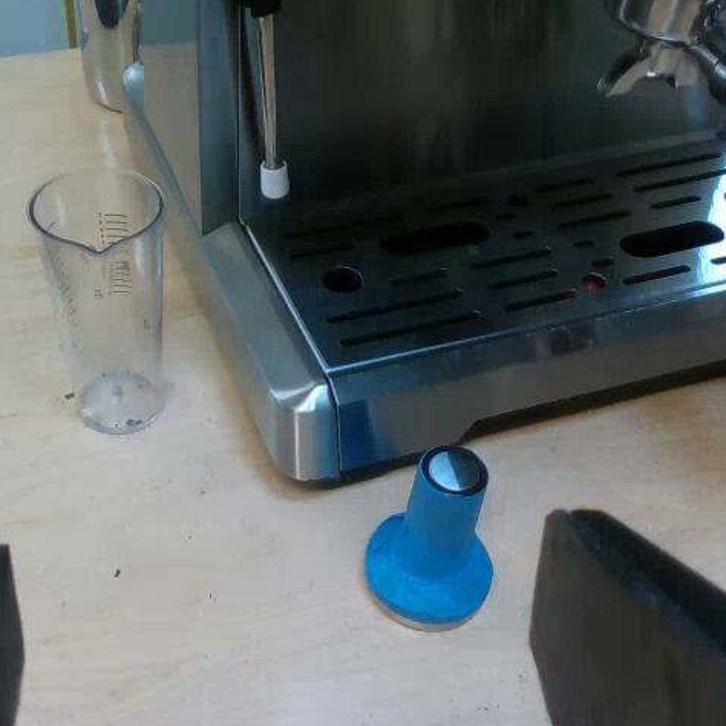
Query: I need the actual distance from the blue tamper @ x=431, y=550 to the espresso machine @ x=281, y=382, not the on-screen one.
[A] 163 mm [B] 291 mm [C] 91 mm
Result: C
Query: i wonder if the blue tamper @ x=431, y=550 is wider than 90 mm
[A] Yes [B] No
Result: B
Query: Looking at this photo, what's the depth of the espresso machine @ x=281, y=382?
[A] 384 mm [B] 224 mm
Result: A
